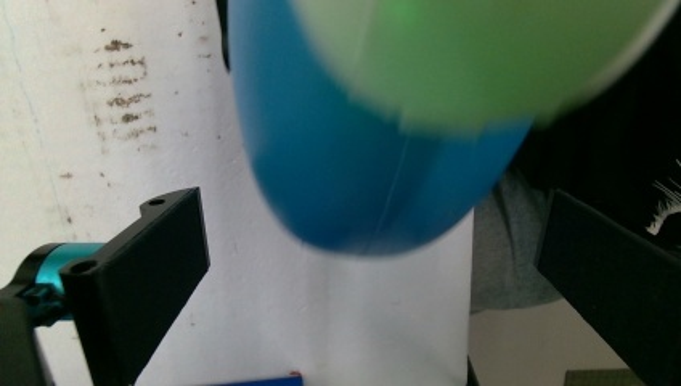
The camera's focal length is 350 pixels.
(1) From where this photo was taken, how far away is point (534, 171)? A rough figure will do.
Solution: 351 mm.
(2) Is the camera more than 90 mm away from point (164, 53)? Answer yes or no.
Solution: Yes.
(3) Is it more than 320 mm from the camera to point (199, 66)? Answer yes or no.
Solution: No.
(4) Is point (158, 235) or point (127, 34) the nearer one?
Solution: Point (158, 235).
